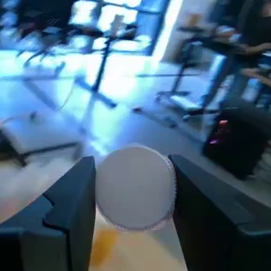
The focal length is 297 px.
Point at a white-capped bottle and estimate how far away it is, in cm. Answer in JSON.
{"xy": [136, 187], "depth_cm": 9.5}
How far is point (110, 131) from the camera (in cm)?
273.7
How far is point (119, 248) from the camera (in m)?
0.359
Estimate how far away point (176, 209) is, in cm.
9.0
